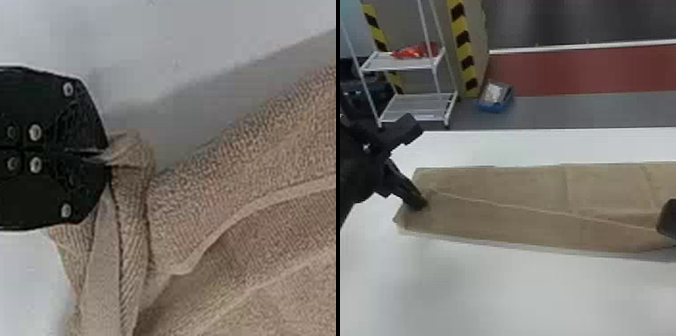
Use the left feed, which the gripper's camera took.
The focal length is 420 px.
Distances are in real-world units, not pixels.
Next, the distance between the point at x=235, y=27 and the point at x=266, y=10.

19mm.

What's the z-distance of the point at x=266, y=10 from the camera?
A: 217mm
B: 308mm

A

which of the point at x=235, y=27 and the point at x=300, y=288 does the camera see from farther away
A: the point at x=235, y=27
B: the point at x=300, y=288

B

